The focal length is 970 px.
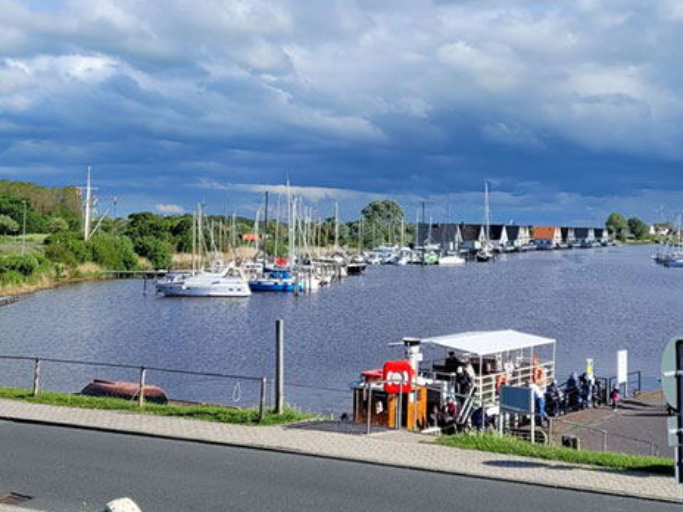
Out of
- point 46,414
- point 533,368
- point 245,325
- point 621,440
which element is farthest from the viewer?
point 245,325

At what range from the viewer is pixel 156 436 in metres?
19.2

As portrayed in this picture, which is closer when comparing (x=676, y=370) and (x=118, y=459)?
(x=676, y=370)

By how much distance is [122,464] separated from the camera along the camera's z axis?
16.8m

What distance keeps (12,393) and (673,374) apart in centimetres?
1987

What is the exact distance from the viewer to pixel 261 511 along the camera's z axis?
13582 mm

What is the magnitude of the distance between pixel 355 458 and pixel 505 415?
1247 cm

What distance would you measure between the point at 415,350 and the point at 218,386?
58.3 feet

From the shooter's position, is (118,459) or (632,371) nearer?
(118,459)

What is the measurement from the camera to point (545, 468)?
1615cm

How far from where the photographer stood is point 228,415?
21069mm

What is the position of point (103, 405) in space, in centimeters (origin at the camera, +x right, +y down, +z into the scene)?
(-526, 329, 2277)

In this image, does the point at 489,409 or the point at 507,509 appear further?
the point at 489,409

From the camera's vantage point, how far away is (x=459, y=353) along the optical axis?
101 ft

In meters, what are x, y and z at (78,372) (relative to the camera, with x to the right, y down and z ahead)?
(-12.23, 5.38, 47.74)

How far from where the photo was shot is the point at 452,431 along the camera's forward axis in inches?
1029

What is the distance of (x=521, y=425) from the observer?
28420 mm

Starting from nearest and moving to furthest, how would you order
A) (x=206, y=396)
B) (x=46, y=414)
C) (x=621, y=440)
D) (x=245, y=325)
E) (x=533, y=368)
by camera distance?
(x=46, y=414) < (x=621, y=440) < (x=533, y=368) < (x=206, y=396) < (x=245, y=325)

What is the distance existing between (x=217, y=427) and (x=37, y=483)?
477 centimetres

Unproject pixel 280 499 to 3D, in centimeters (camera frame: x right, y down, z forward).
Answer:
(-82, 340, 1426)

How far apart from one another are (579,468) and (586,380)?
17.4m

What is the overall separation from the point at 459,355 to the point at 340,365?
18.5 metres

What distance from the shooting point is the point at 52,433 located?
19672mm
